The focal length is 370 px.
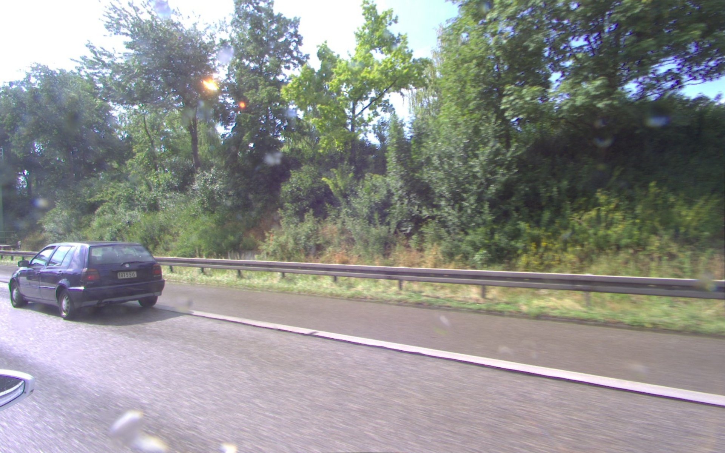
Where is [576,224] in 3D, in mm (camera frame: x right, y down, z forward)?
(5908, -241, 10252)

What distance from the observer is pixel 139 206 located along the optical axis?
24.4 m

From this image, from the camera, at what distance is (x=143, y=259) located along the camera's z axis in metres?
7.63

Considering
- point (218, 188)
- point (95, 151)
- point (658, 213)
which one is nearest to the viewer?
point (658, 213)

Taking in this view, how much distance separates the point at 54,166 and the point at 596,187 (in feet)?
141

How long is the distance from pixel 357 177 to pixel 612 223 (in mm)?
10219

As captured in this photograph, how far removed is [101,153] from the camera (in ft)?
143

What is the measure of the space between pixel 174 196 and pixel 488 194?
21290 millimetres

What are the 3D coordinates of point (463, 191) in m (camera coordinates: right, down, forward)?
(3.53, -1.40, 13.01)

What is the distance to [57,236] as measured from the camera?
28.0 metres

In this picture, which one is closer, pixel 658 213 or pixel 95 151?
pixel 658 213

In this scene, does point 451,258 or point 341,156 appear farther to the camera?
point 341,156

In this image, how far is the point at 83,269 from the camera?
6.75 m

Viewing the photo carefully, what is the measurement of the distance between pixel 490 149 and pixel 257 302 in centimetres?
793

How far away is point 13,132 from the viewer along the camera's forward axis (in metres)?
32.0

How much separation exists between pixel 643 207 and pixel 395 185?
785cm

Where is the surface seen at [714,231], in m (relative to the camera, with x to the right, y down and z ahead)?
(8.62, -0.04, 9.08)

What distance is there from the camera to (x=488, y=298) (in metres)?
8.12

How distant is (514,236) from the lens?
36.3 feet

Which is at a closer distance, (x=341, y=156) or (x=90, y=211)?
(x=341, y=156)

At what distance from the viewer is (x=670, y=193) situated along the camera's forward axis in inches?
407

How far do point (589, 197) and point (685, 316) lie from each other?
216 inches

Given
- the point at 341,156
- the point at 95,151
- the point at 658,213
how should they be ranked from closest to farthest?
the point at 658,213 → the point at 341,156 → the point at 95,151
